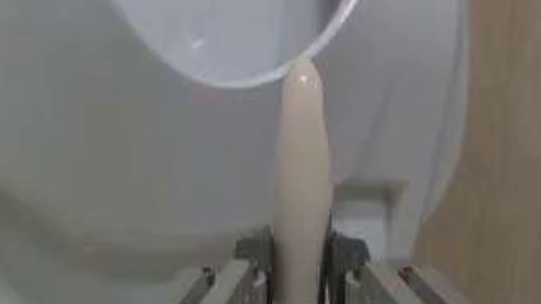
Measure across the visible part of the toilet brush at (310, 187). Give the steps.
Actual size ≈ 2.0 cm
Edges: (276, 186), (333, 189)
Size in pixels = √((333 − 276)² + (189 − 186)²) = 57 px
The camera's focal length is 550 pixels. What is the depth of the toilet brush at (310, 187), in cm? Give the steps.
Distance from the camera = focal length × actual size ÷ size in pixels = 550 × 2.0 ÷ 57 = 19.3 cm
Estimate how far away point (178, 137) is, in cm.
25.4
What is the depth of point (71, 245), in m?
0.247
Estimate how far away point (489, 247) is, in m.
0.629
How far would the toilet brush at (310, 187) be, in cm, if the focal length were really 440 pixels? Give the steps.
Distance from the camera = focal length × actual size ÷ size in pixels = 440 × 2.0 ÷ 57 = 15.4 cm
